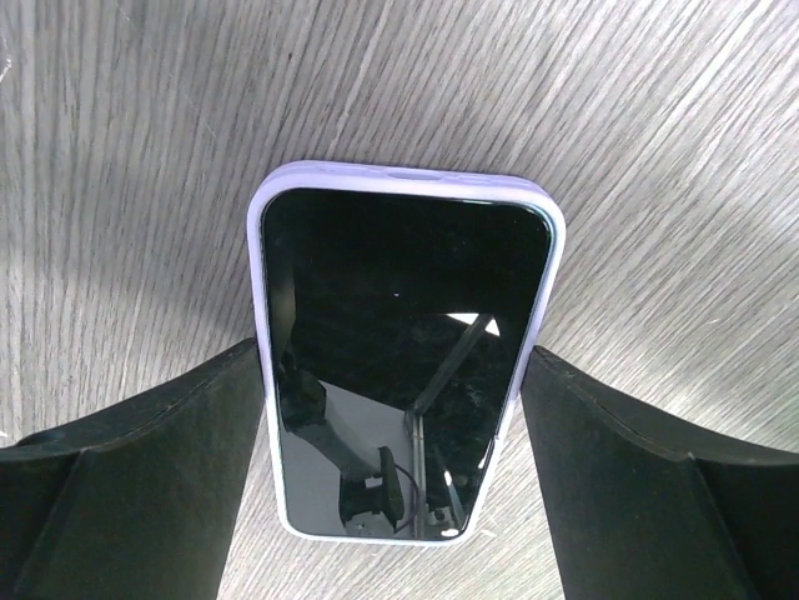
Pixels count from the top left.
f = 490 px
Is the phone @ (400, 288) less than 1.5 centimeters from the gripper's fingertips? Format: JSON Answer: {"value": false}
